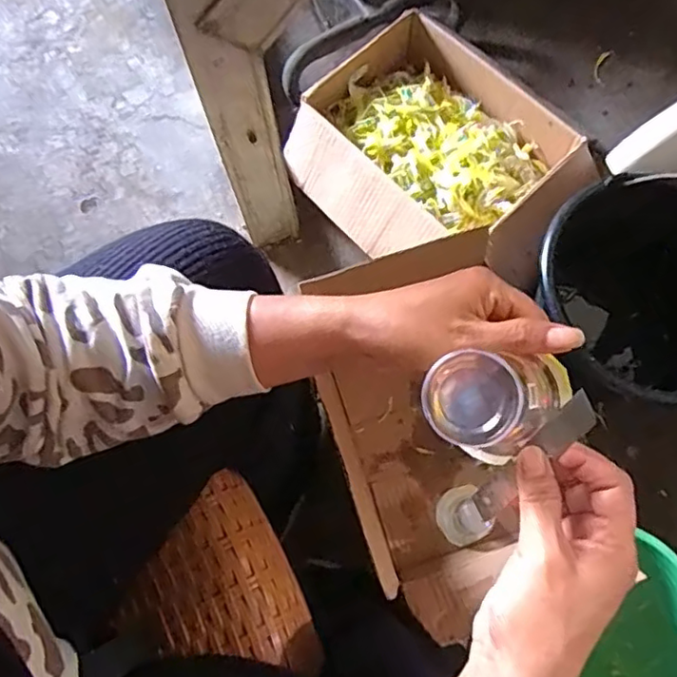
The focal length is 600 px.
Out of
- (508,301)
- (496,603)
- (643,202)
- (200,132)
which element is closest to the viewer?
(496,603)

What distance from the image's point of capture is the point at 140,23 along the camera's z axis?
3.425 feet

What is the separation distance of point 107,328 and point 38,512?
1.337ft

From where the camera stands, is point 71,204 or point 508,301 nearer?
point 508,301

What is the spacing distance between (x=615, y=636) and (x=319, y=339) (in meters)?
0.662

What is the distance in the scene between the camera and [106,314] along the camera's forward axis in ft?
1.172

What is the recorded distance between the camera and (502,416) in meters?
0.235

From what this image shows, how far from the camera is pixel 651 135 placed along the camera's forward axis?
757 mm

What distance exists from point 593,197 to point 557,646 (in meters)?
0.570

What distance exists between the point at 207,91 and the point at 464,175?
39.4cm

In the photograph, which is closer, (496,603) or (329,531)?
(496,603)

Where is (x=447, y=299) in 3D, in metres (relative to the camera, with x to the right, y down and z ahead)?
(0.062, -0.023, 0.342)

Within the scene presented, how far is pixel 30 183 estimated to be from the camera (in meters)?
0.979

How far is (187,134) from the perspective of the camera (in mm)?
1013

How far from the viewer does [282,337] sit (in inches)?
13.78

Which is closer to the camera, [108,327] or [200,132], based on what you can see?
[108,327]

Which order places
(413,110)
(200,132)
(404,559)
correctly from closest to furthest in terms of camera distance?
(404,559), (413,110), (200,132)

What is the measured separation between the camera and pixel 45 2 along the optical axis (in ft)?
3.549

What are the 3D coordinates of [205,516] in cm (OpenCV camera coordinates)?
(-11.3, 15.3, 52.4)

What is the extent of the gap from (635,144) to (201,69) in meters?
0.557

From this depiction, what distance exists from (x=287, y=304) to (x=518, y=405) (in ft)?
0.548

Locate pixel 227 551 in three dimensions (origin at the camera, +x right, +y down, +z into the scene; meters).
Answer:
(-0.094, 0.183, 0.523)

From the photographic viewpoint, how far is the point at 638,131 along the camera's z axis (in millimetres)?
779
